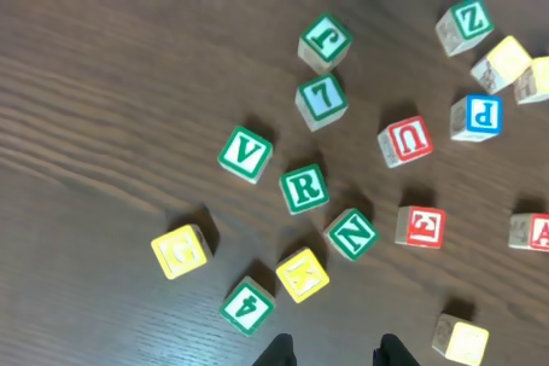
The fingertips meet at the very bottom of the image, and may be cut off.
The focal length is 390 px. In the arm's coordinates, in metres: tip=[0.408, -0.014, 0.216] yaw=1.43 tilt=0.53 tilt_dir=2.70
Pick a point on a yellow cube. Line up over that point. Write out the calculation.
Yellow cube: at (301, 272)
Where the gripper would land: (285, 276)
Error right in the picture: about 0.012 m
Error up in the picture: about 0.003 m
Picture right, in the arm's axes = (cos(yaw), sin(yaw)) = (cos(1.43), sin(1.43)) = (0.140, 0.990)
Picture up, in the arm's axes = (-sin(yaw), cos(yaw)) = (-0.990, 0.140)
Move = error right * picture right + error up * picture up = 0.012 * (0.140, 0.990) + 0.003 * (-0.990, 0.140) = (-0.001, 0.012) m
Target = tip + move = (0.408, -0.014) + (-0.001, 0.012) = (0.407, -0.002) m
Distance to move = sqrt((-0.001)^2 + 0.012^2) = 0.012 m
Lined up to begin with (within 0.02 m)? 0.012 < 0.02, so yes
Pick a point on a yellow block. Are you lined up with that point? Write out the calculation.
Yellow block: at (467, 344)
Where the gripper would land: (285, 276)
Error right in the picture: about 0.143 m
Error up in the picture: about -0.055 m
Picture right, in the arm's axes = (cos(yaw), sin(yaw)) = (cos(1.43), sin(1.43)) = (0.140, 0.990)
Picture up, in the arm's axes = (-sin(yaw), cos(yaw)) = (-0.990, 0.140)
Move = error right * picture right + error up * picture up = 0.143 * (0.140, 0.990) + (-0.055) * (-0.990, 0.140) = (0.074, 0.134) m
Target = tip + move = (0.408, -0.014) + (0.074, 0.134) = (0.482, 0.120) m
Distance to move = sqrt(0.074^2 + 0.134^2) = 0.153 m
Lined up (within 0.02 m)? 0.153 >= 0.02, so no
